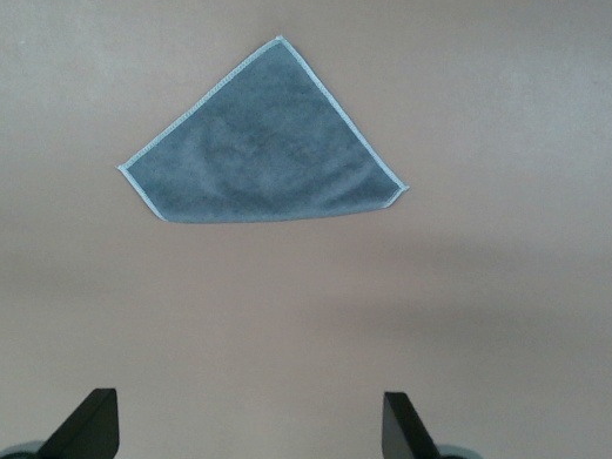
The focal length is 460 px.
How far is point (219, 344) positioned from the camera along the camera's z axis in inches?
22.35

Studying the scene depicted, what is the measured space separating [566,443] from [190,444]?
0.50 meters

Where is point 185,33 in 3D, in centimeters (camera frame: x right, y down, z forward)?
(-13.4, -21.6, 49.6)

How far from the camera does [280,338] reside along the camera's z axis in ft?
1.86

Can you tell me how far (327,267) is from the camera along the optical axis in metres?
0.55

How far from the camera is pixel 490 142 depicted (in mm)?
531

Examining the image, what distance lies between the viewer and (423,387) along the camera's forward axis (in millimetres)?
587

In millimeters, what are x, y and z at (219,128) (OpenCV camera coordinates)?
(-99, -115, 513)

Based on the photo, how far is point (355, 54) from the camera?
50.7cm

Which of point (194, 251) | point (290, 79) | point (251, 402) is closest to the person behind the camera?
point (290, 79)

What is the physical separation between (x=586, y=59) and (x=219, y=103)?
41.2 cm

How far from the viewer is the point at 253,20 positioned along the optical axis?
1.629 feet

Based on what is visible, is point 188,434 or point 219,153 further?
point 188,434

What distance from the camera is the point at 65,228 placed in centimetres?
53.2

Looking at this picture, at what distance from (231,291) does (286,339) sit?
3.61 inches

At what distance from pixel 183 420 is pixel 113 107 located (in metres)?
0.40

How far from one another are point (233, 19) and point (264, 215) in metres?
0.22

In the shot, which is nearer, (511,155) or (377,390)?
(511,155)

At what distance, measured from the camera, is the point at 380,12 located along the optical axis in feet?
1.64

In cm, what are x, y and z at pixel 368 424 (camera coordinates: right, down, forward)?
(8.1, 25.6, 59.5)

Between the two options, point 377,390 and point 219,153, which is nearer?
point 219,153

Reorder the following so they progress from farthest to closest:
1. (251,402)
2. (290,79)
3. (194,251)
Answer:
(251,402) > (194,251) > (290,79)

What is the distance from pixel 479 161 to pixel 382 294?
0.19m
